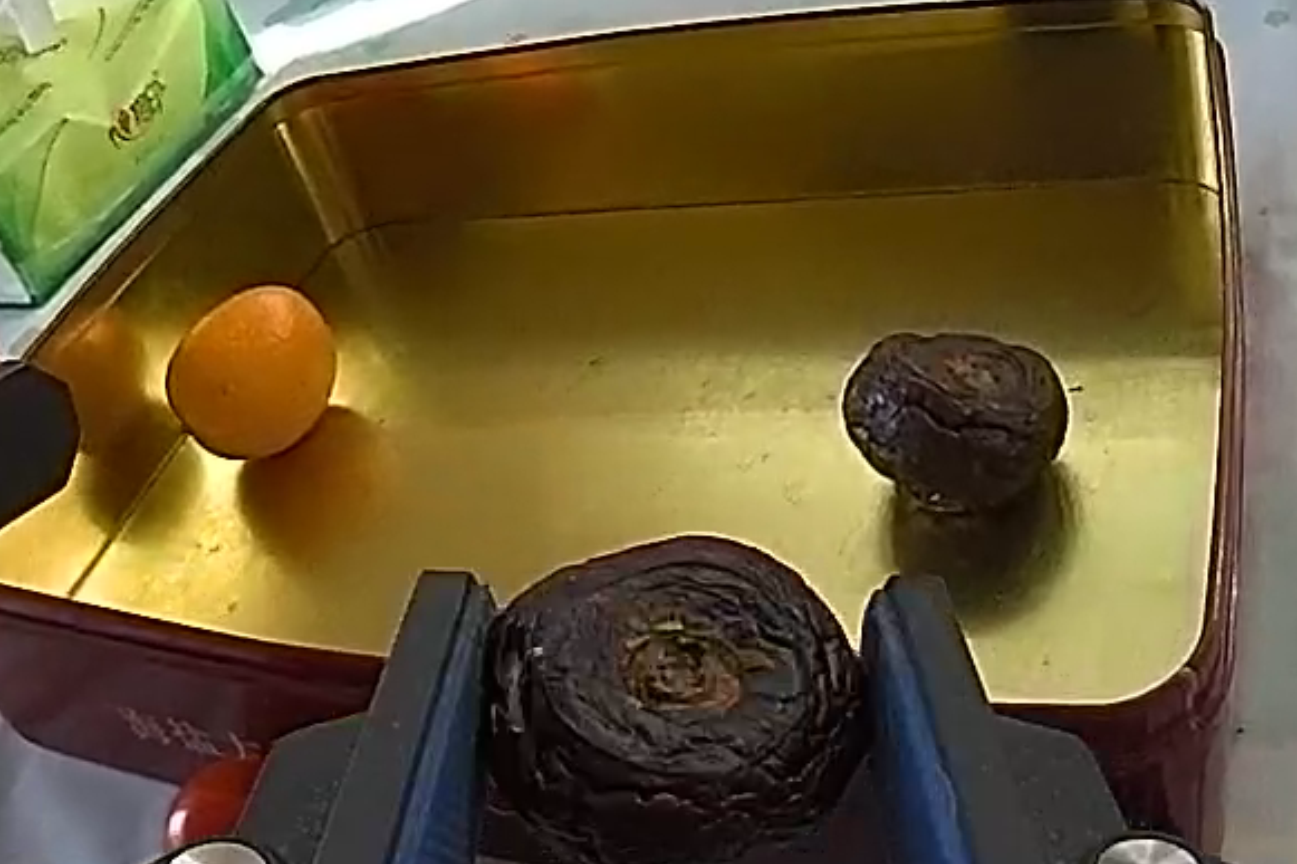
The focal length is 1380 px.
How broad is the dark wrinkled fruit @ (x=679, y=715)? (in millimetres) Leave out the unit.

31

